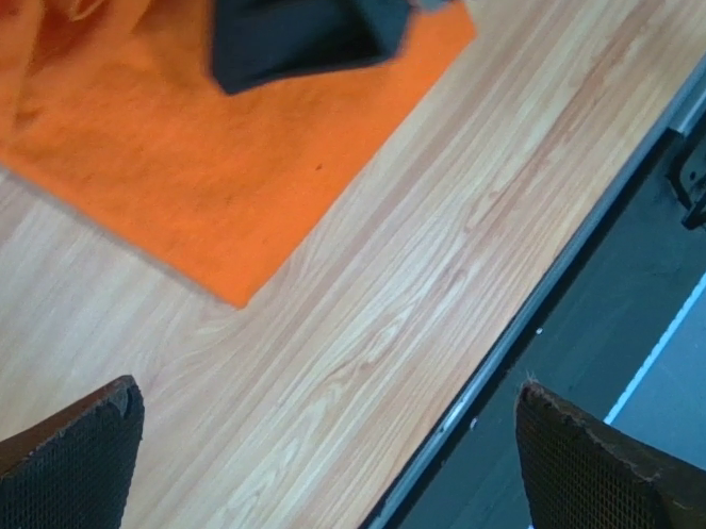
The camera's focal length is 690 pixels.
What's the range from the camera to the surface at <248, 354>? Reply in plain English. Seen from the camera, the surface at <248, 354> lies at a depth of 327 millimeters.
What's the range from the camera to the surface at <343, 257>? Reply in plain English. Seen from the camera, the surface at <343, 257> lies at a depth of 342 millimeters.
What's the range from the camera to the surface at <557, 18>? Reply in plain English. Seen from the camera, the surface at <557, 18> lies at a depth of 374 millimeters.
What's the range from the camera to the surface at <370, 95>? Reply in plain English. Seen from the camera, the surface at <370, 95> lies at a depth of 319 millimeters.
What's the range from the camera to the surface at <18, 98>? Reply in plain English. Seen from the camera, the surface at <18, 98> lies at a depth of 239 millimeters.
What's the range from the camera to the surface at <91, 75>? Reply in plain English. Seen from the camera, the surface at <91, 75> lies at a depth of 249 millimeters.
